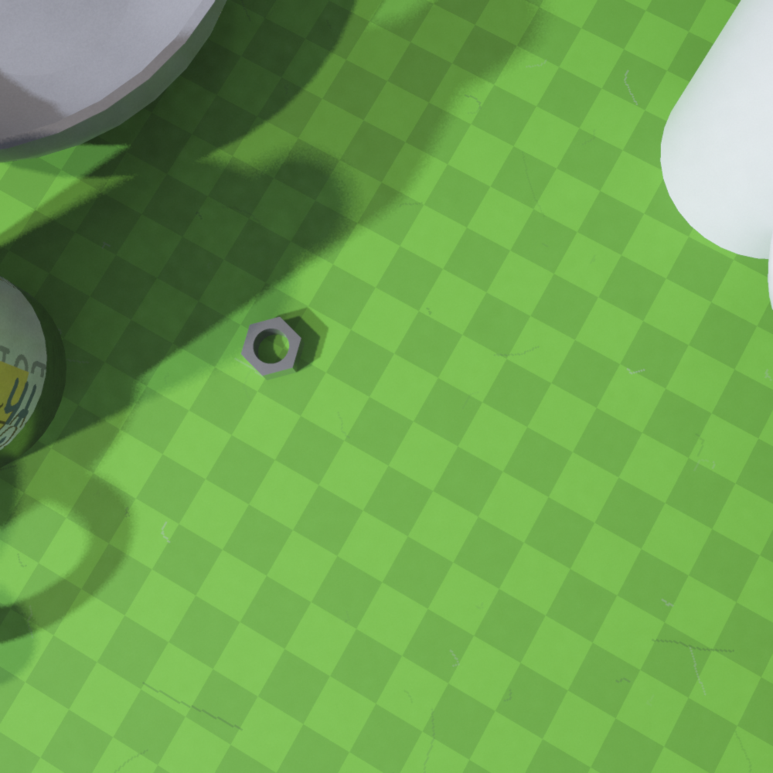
the nut @ <264, 332> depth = 26cm
pixel <663, 114> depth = 28cm
Distance (the nut @ <264, 332>, pixel <10, 68>) = 12cm
depth separation pixel <770, 28> to pixel <200, 206> = 9cm
Euclidean distance pixel <200, 206> to pixel <70, 1> = 8cm
pixel <687, 519> z-depth = 26cm
